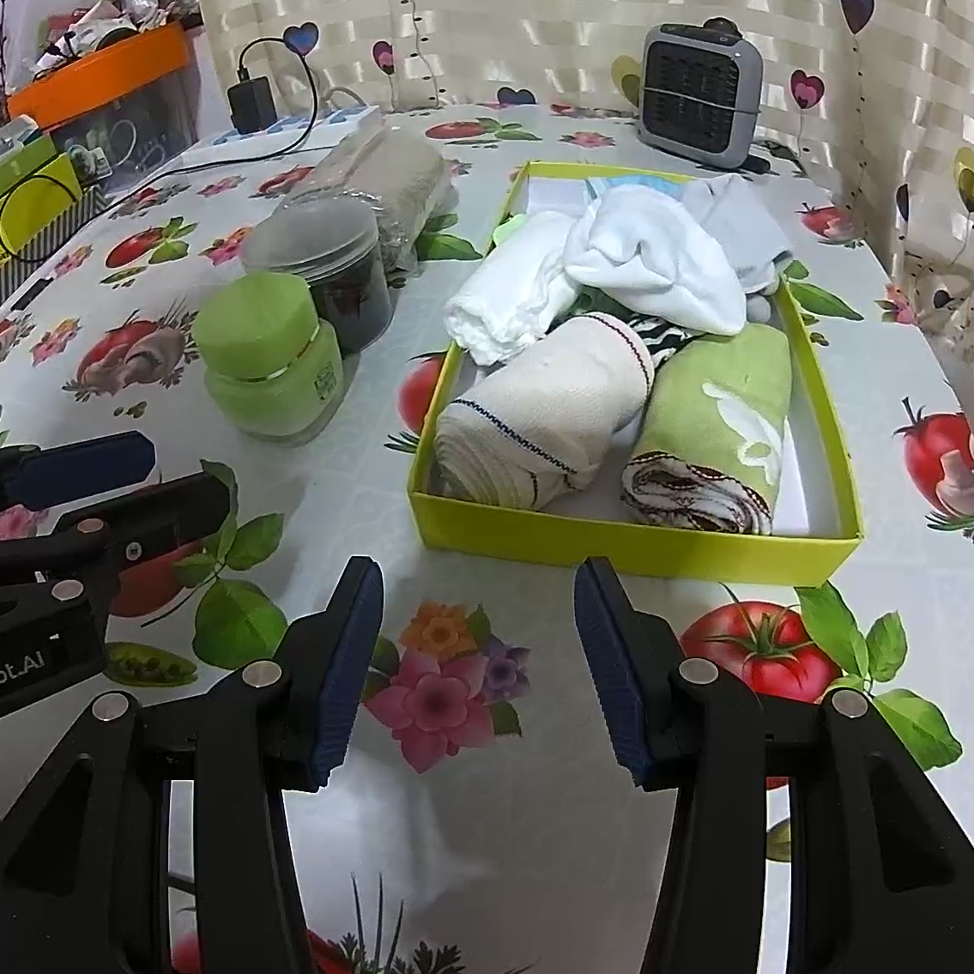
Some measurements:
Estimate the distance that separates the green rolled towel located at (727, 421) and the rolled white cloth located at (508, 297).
9.3 centimeters
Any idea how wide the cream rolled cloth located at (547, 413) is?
4.8 centimeters
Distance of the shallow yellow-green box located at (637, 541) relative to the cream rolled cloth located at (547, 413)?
4.8 centimeters
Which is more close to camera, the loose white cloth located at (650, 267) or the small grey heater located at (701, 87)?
The loose white cloth
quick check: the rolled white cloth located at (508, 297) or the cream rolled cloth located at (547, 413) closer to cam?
The cream rolled cloth
